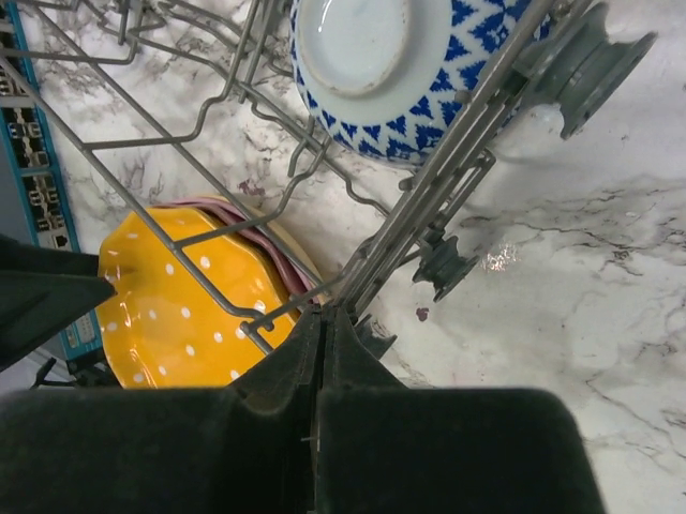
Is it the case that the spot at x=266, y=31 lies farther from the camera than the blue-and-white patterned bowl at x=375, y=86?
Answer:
yes
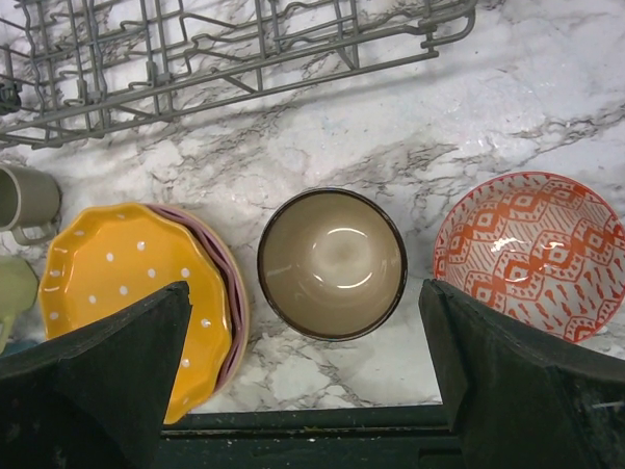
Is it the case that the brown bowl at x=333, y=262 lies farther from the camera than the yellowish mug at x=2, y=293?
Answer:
no
